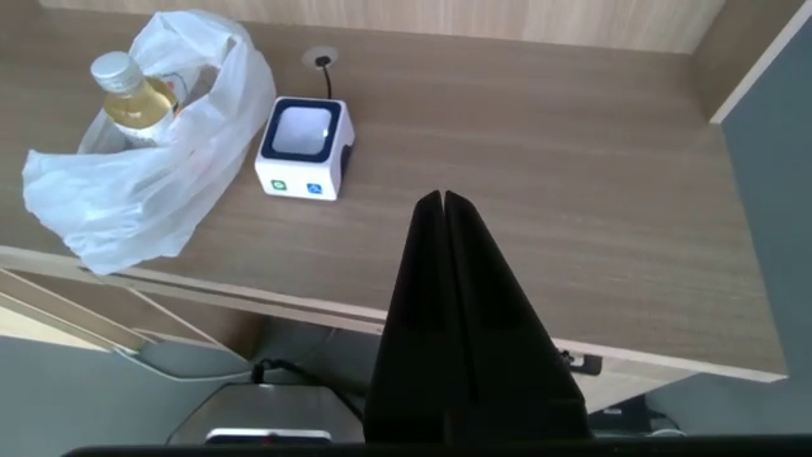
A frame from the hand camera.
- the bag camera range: 16 inches
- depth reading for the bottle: 17 inches
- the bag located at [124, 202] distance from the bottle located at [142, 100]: 4 inches
